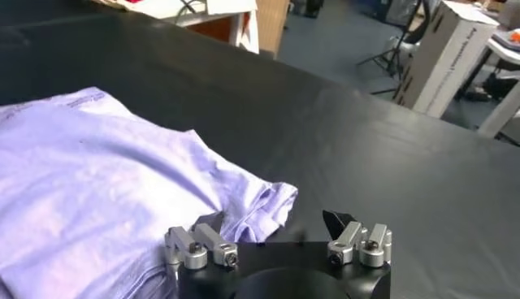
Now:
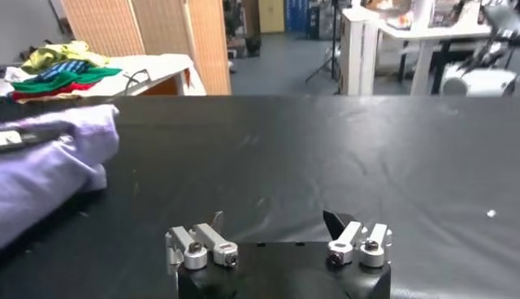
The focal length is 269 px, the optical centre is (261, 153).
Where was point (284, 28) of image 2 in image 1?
out of view
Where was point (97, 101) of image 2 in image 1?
[144, 22]
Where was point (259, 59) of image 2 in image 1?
[315, 22]
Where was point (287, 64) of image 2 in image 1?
[343, 39]
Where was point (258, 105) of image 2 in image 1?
[342, 98]
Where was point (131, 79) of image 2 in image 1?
[186, 5]
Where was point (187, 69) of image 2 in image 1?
[248, 13]
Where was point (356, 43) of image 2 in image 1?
[454, 47]
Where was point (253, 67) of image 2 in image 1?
[307, 30]
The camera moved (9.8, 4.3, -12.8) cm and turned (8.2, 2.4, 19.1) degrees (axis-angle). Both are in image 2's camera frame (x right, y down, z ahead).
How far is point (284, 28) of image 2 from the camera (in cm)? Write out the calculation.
Same point in image 1: out of view, so can't triangulate
Depth: about 637.2 cm
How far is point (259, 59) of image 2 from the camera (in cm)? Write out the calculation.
Same point in image 1: (315, 22)
Lens distortion: small
Corrected for the turn = (315, 22) rotated by (-8.2, -2.4, -19.1) degrees = (264, 59)
Disparity in x = 264 - 259 = 5 px, too small to triangulate
Depth: about 472.5 cm
